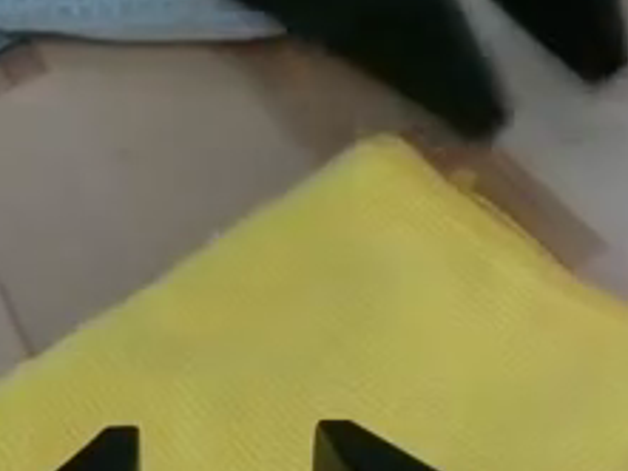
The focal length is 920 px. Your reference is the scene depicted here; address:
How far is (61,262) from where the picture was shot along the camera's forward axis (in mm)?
241

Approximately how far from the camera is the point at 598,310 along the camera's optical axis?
20.3 cm

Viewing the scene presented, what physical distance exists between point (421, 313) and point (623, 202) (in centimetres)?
6.3

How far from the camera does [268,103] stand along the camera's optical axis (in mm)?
274

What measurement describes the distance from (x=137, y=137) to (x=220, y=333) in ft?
0.286

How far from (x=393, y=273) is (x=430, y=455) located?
4.5 centimetres

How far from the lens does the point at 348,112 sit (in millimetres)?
269

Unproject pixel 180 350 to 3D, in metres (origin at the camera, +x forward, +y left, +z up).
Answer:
(0.205, 0.030, -0.026)

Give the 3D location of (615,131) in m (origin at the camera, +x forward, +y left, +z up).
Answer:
(0.255, -0.074, 0.026)

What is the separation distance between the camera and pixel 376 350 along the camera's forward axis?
0.203 m

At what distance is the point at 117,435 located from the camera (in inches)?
3.88

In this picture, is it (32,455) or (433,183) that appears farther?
(433,183)

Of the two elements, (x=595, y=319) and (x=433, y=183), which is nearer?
(x=595, y=319)

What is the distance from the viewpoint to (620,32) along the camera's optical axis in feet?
0.721

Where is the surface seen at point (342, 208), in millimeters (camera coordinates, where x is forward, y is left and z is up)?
(227, -6, 6)

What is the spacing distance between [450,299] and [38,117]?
0.476 ft

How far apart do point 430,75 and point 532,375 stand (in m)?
0.064

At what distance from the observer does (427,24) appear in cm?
19.1

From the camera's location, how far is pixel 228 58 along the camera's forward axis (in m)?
0.290

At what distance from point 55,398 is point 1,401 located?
13 millimetres
